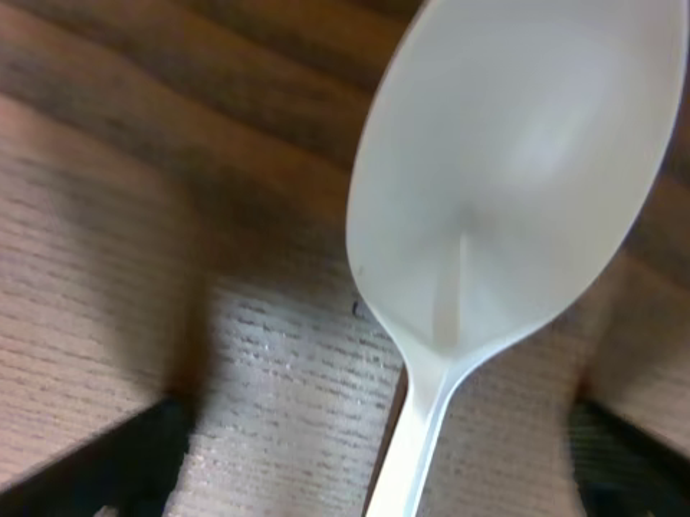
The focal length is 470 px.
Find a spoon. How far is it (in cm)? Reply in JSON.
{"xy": [516, 135], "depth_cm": 6.6}
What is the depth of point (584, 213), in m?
0.072
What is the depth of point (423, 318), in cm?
8.2
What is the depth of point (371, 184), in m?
0.072
